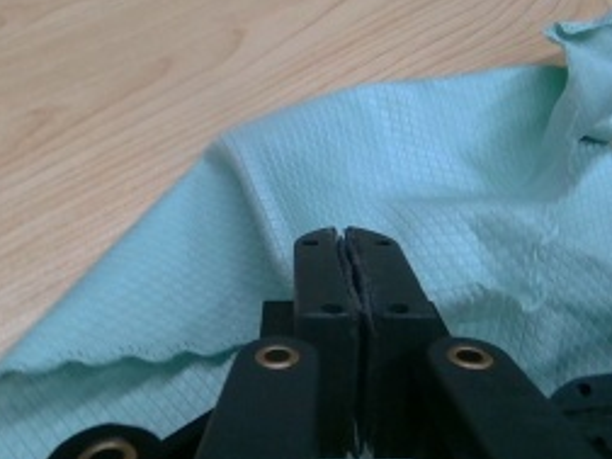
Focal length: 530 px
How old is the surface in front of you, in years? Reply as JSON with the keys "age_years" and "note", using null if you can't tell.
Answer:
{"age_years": null, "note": "The surface's age can't be told from the photo."}
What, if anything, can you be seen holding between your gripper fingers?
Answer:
Nothing visible; the fingers look closed.
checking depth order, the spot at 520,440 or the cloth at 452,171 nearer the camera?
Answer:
the spot at 520,440
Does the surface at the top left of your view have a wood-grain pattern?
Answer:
Yes, it does.
